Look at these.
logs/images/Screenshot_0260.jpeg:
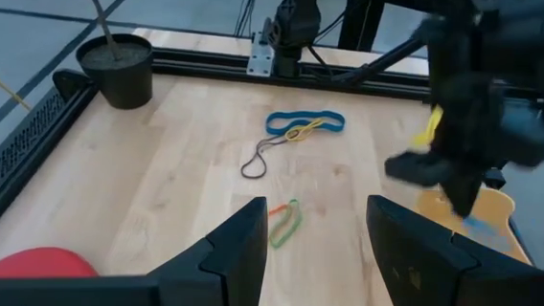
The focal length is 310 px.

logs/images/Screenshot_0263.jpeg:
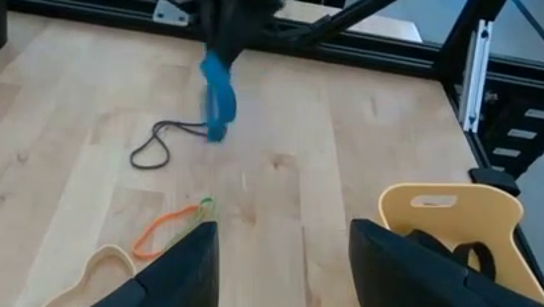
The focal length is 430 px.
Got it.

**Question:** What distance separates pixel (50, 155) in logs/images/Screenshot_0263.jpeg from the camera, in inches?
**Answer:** Around 16.6 inches.

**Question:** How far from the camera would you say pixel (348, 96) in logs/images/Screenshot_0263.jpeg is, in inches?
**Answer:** Around 23.7 inches.

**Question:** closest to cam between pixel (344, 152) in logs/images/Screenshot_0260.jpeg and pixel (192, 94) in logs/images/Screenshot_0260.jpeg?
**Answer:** Pixel (344, 152) in logs/images/Screenshot_0260.jpeg.

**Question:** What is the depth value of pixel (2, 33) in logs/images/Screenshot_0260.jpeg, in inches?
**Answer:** Around 88.8 inches.

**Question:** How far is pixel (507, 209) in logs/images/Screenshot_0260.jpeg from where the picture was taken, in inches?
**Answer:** Around 15.5 inches.

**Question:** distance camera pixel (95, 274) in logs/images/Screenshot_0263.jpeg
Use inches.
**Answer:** Around 13.7 inches.

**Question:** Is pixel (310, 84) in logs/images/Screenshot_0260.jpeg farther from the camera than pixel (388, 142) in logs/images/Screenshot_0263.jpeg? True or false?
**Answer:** True.

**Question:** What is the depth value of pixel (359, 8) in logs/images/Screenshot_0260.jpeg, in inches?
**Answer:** Around 40.3 inches.

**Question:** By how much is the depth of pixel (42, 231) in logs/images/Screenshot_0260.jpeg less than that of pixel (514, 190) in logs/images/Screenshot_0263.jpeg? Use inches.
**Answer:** 4.2 inches.

